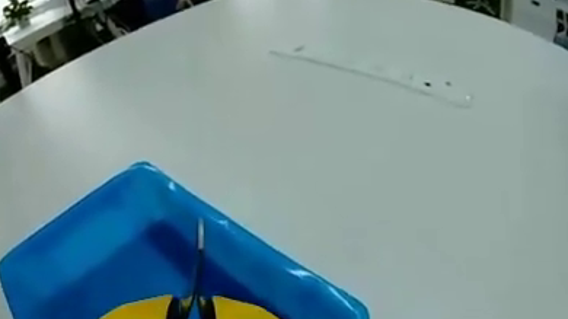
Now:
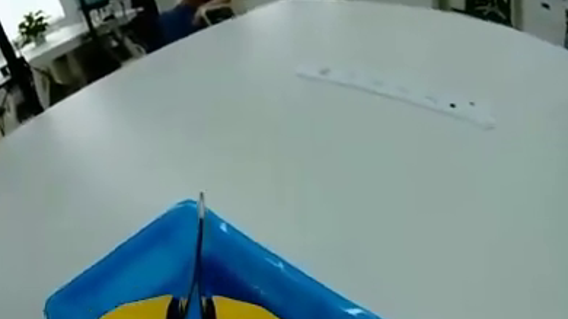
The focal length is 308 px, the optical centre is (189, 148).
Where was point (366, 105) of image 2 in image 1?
[336, 82]
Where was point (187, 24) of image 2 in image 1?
[171, 8]
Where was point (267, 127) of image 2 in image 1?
[234, 101]
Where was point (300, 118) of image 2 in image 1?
[268, 93]
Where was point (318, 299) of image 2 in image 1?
[263, 259]
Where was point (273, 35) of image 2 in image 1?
[250, 16]
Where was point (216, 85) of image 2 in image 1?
[189, 62]
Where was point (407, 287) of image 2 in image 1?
[369, 259]
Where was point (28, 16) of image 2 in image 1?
[13, 0]
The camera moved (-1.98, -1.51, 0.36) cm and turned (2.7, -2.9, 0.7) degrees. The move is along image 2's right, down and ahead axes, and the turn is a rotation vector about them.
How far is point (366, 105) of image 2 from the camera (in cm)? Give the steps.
Match in image 1: (336, 82)
Lens distortion: too large to triangulate
Depth by eye ~ 32.6 cm
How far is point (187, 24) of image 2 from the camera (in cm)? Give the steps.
Match in image 1: (171, 8)
Lens distortion: too large to triangulate
Depth by eye ~ 204.1 cm
